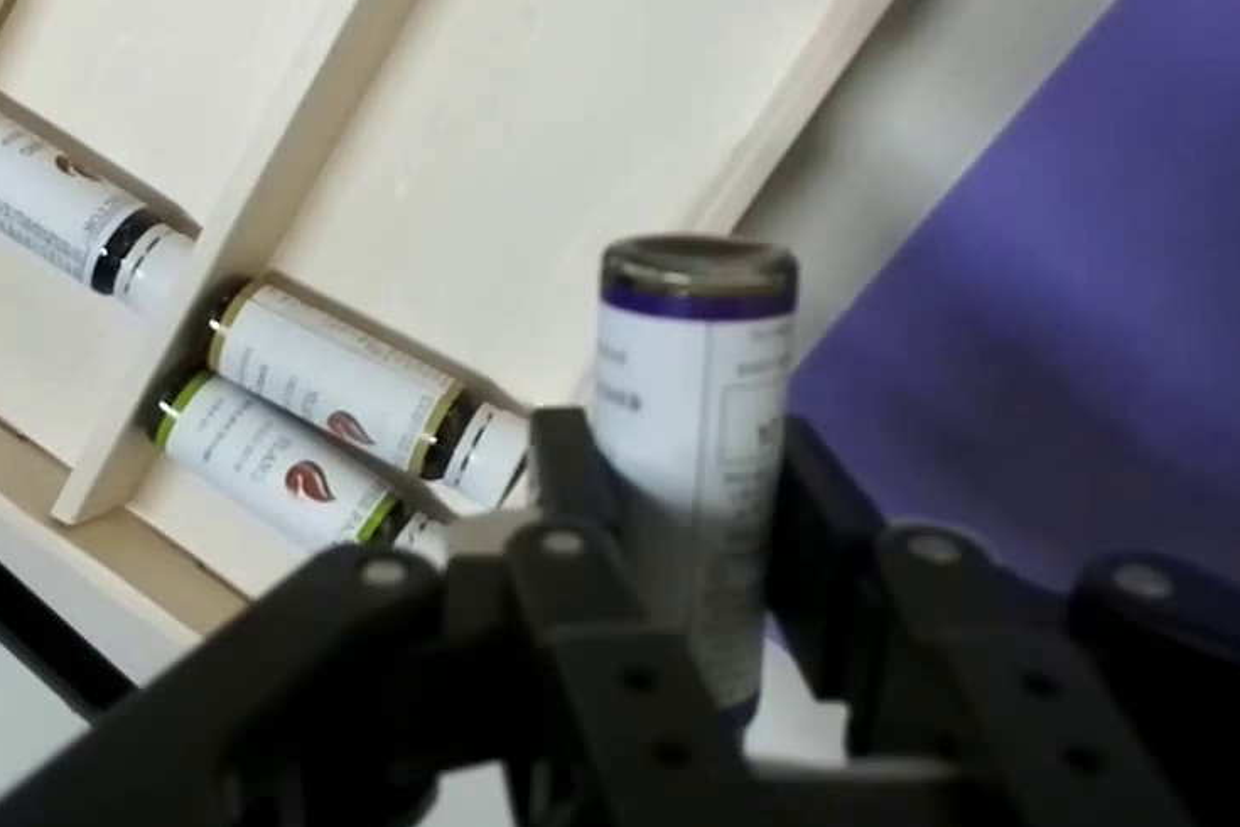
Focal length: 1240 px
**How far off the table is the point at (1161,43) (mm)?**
About 0 millimetres.

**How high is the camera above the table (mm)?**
About 285 millimetres.

